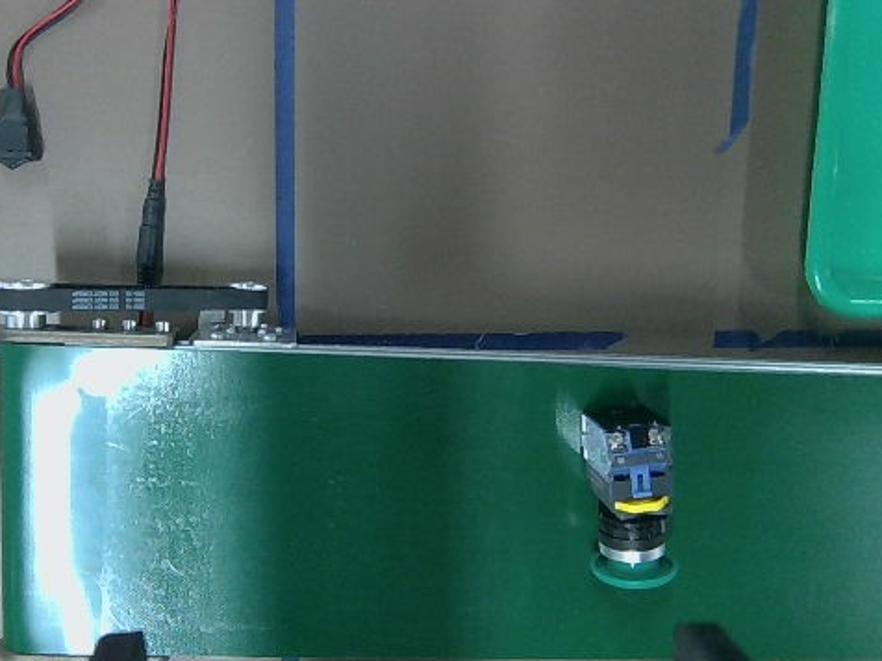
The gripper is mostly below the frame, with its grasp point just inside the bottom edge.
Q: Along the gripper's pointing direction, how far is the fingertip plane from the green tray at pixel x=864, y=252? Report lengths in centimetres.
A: 32.5
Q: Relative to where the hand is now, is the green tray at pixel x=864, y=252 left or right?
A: right
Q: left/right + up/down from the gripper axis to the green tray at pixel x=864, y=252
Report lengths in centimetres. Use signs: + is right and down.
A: 27.6, -6.9
